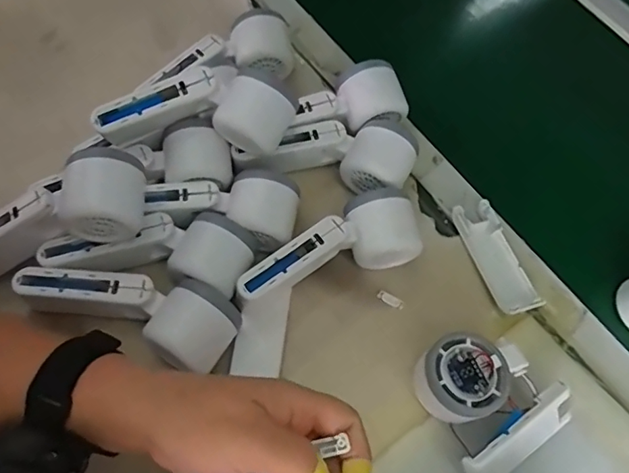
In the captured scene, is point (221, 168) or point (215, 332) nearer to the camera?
point (215, 332)

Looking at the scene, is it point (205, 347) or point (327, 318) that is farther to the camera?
point (327, 318)

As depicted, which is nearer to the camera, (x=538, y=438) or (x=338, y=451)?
(x=338, y=451)

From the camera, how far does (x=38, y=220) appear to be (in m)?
0.354

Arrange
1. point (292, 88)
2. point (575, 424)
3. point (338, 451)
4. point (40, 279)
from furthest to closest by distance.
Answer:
1. point (292, 88)
2. point (575, 424)
3. point (40, 279)
4. point (338, 451)

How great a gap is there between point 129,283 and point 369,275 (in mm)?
203

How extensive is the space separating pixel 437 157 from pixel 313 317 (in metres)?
0.204

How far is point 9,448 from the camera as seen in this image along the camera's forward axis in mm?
250

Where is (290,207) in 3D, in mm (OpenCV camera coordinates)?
(-21, -24, 411)

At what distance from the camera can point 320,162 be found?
45.7 centimetres

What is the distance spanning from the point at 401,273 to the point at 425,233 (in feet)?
0.146

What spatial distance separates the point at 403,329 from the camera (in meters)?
0.429

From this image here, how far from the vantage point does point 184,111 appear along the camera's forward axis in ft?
1.316

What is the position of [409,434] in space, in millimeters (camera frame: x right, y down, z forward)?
(72, 153, 400)

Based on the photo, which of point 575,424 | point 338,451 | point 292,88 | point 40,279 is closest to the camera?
point 338,451

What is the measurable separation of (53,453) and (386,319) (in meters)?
0.270

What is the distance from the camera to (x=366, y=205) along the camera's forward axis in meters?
0.415

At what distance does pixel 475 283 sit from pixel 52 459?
34.5cm

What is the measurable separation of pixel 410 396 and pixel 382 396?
0.074 feet

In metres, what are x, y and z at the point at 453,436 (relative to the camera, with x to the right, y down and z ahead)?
(0.106, 0.154, 0.403)

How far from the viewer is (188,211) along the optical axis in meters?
0.400

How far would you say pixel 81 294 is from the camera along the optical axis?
1.177 feet

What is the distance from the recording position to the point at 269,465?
0.791ft
